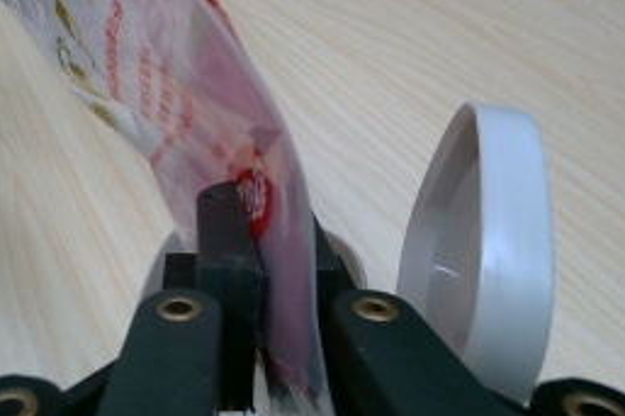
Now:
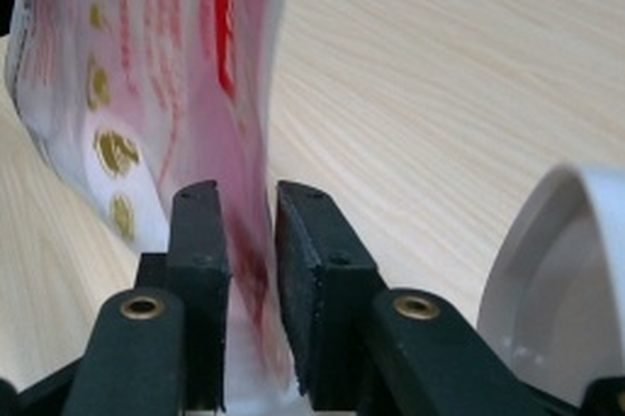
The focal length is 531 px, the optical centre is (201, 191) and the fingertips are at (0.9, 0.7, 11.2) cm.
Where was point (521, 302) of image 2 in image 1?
[440, 230]
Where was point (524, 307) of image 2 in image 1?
[442, 234]
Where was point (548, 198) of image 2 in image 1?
[457, 137]
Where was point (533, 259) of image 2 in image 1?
[449, 191]
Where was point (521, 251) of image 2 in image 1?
[439, 185]
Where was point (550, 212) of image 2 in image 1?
[460, 150]
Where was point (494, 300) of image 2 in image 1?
[418, 229]
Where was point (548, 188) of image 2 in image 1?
[456, 128]
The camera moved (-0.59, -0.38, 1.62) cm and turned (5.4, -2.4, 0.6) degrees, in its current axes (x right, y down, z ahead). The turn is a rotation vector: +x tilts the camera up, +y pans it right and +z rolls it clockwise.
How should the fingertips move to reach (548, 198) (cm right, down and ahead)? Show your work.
In image 1: (457, 137)
Lens distortion: small
With the camera's turn undone = (457, 137) rotated by (-5.4, 2.4, -0.6) degrees = (483, 184)
Parallax in x = 483 - 548 = -65 px
Pixels from centre = 483 - 201 = 282 px
Depth = (focal length * move right - pixels from centre * move ahead) / parallax = (531 * (-0.59) - 282 * 1.62) / (-65) = (-313.29 - 456.84) / (-65) = -770.13 / (-65) = 11.8 cm
Right of the camera = (x - centre x) * depth / focal length = (548 - 201) * 11.8 / 531 = 7.7 cm
Down from the camera = (y - centre y) * depth / focal length = (198 - 191) * 11.8 / 531 = 0.2 cm
Offset = (right, down, depth) - fingertips = (7.7, 0.2, 11.8) - (0.9, 0.7, 11.2) = (6.8, -0.5, 0.6) cm
Is that point where the fingertips would close? no
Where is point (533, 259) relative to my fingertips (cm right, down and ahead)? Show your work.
In image 1: (449, 191)
Lens distortion: small
With the camera's turn undone = (449, 191) rotated by (-5.4, 2.4, -0.6) degrees = (478, 239)
Parallax in x = 478 - 533 = -55 px
Pixels from centre = 478 - 201 = 277 px
Depth = (focal length * move right - pixels from centre * move ahead) / parallax = (531 * (-0.59) - 277 * 1.62) / (-55) = (-313.29 - 448.74) / (-55) = -762.03 / (-55) = 13.9 cm
Right of the camera = (x - centre x) * depth / focal length = (533 - 201) * 13.9 / 531 = 8.7 cm
Down from the camera = (y - centre y) * depth / focal length = (259 - 191) * 13.9 / 531 = 1.8 cm
Offset = (right, down, depth) - fingertips = (8.7, 1.8, 13.9) - (0.9, 0.7, 11.2) = (7.8, 1.1, 2.7) cm
Is that point where the fingertips would close? no
